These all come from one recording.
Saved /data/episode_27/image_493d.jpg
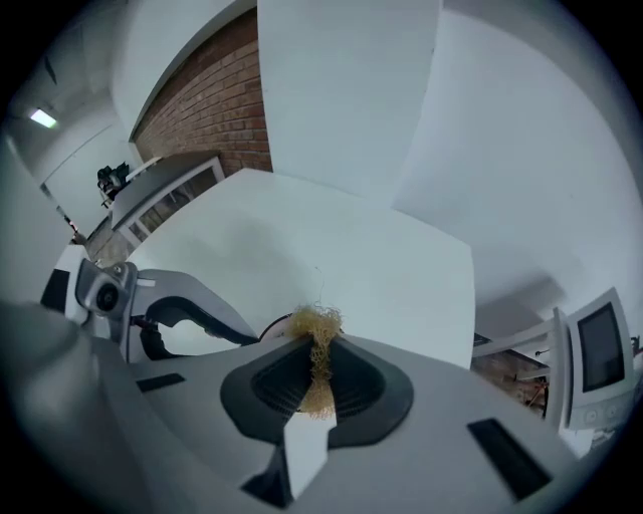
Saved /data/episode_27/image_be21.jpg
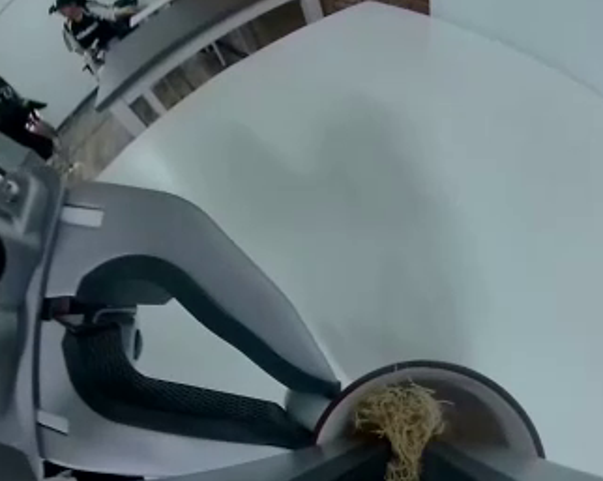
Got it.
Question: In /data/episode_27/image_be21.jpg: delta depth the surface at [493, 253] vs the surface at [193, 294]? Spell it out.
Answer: eighty-one millimetres

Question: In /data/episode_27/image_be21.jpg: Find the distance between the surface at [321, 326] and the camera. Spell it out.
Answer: two hundred two millimetres

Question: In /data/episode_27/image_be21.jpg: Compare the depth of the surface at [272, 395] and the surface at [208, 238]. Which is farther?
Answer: the surface at [272, 395]

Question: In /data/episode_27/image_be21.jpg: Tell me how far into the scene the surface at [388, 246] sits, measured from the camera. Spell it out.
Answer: two hundred ten millimetres

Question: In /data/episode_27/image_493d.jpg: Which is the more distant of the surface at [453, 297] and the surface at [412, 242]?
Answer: the surface at [412, 242]

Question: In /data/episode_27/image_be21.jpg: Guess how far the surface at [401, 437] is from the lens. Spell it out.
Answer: eighty millimetres

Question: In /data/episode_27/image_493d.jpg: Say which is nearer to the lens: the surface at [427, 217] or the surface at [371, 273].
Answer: the surface at [371, 273]

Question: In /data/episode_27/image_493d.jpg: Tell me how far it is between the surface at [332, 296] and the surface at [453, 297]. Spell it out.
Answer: two hundred thirty-five millimetres

